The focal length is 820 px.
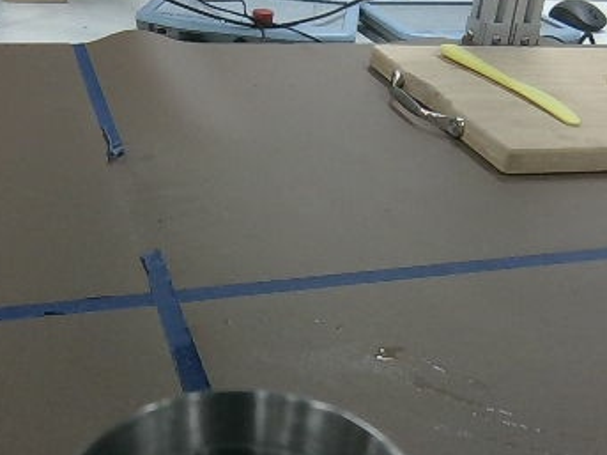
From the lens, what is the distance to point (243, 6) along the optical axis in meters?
1.169

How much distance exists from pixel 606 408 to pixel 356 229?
16.1 cm

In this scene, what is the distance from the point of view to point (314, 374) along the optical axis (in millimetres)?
319

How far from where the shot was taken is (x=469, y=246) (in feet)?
1.402

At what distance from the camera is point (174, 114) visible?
0.561m

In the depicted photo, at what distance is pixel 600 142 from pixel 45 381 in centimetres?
38.6

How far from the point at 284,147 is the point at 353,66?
0.207 meters

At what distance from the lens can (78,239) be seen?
39.6 centimetres

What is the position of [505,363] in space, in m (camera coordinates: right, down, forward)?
(0.083, 0.056, 0.337)

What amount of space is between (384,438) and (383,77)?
44.3cm

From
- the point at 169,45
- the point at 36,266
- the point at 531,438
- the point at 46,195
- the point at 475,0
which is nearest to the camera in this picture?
the point at 531,438

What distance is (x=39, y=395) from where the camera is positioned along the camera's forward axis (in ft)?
0.961

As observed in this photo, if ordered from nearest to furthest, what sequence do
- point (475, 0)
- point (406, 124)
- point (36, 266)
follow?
point (36, 266) < point (406, 124) < point (475, 0)

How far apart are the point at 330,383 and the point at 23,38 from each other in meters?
0.891

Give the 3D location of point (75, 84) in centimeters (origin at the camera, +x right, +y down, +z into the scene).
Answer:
(-16.6, -10.5, 60.1)

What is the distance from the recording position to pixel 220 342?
13.04 inches

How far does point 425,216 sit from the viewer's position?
453 millimetres

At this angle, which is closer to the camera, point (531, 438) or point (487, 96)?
point (531, 438)

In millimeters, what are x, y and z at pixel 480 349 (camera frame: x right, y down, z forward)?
(74, 51, 344)

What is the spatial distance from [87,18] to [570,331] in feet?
3.212

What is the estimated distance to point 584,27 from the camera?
1399 millimetres

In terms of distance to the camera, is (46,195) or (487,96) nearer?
(46,195)
